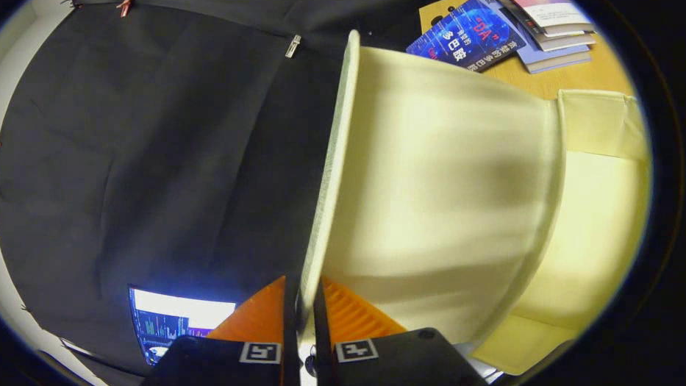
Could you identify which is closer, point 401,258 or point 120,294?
point 401,258

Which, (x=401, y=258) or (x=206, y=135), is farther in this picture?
(x=206, y=135)

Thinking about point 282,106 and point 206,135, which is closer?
point 206,135

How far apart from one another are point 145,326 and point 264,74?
3.367ft

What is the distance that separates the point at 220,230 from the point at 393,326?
2.273 feet

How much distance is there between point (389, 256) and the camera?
165 mm

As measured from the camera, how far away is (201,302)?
0.548 metres

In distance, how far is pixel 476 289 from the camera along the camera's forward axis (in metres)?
0.191

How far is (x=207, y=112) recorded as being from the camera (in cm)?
59.1

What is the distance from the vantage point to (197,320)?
1.774 ft

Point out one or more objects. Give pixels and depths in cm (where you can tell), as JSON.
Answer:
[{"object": "storage box", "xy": [605, 200]}, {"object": "lit screen", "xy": [179, 322], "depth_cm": 51.0}, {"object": "wooden table", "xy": [568, 79]}]

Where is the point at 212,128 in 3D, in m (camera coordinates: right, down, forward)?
(-0.377, -0.217, 0.606)

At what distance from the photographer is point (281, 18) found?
584 millimetres

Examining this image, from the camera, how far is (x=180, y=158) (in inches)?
22.51

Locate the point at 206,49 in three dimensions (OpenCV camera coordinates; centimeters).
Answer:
(-41.2, -52.5, 54.2)

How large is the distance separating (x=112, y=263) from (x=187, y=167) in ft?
1.511

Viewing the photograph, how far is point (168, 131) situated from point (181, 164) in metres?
0.124

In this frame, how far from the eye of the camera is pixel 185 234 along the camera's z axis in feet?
1.967
